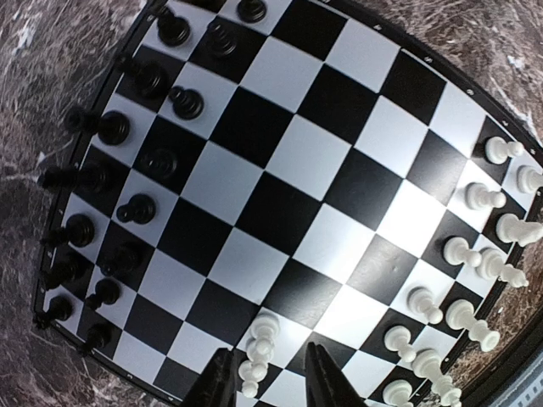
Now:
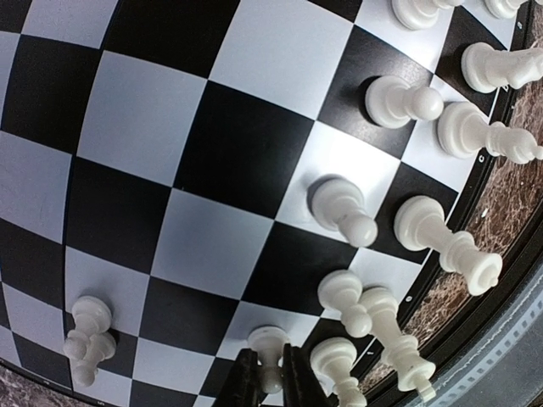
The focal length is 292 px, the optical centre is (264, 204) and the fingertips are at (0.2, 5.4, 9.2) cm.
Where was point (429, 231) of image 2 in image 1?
[465, 319]
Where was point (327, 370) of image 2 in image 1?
[394, 399]
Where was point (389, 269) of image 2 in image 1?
[438, 339]
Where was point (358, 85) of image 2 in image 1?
[442, 240]
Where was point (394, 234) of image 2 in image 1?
[445, 319]
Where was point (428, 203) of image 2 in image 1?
[466, 303]
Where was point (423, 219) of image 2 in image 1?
[462, 312]
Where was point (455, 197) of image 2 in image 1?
[481, 301]
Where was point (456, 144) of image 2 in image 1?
[485, 272]
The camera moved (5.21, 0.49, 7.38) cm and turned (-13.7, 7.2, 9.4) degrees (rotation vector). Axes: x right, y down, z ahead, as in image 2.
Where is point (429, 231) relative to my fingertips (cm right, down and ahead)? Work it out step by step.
In image 1: (465, 319)
Lens distortion: too large to triangulate
Depth by eye ~ 8.0 cm
Right of the camera ~ 5.1 cm
Down from the camera ~ 0.8 cm
From the fingertips = (right, down, depth) - fingertips = (5.1, 0.8, 8.0) - (0.2, 5.4, 9.2) = (4.9, -4.6, -1.2) cm
Between the fingers? no
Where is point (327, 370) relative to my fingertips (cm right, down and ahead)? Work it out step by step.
In image 1: (394, 399)
Lens distortion: too large to triangulate
Depth by eye ~ 10.0 cm
Right of the camera ~ 2.5 cm
Down from the camera ~ 6.5 cm
From the fingertips = (right, down, depth) - fingertips = (2.5, 6.5, 10.0) - (0.2, 5.4, 9.2) = (2.3, 1.1, 0.8) cm
Between the fingers? maybe
